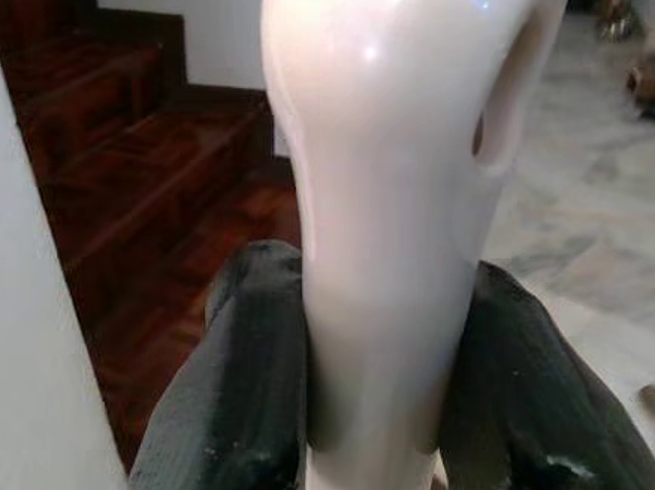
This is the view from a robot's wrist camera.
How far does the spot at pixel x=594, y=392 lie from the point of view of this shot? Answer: The depth is 6.2 cm.
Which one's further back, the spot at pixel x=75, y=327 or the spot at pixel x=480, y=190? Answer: I think the spot at pixel x=75, y=327.
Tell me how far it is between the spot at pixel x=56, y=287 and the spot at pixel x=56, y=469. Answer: approx 19.2 cm
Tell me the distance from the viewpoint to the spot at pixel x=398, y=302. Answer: It's roughly 6.6 cm from the lens.
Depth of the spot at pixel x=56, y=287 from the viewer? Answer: About 54.9 cm.
